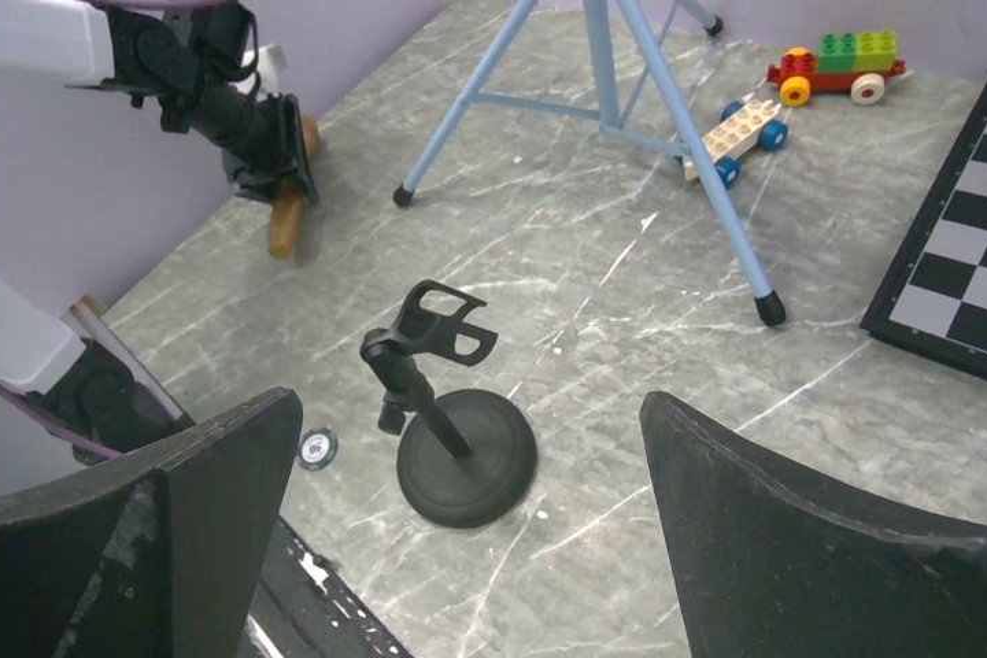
Question: In photo terms, if a rope tied to the chessboard at (964, 307) is pulled leftwards, does the chessboard at (964, 307) move away from the centre or toward the centre?
Answer: toward the centre

Question: Should someone who says the tripod leg at (771, 309) appears left of the gripper in the wrist camera view be corrected?
Answer: yes

Question: If the gripper and the tripod leg at (771, 309) were listed in the camera's left-to-right order, would the tripod leg at (771, 309) come last?
Answer: yes

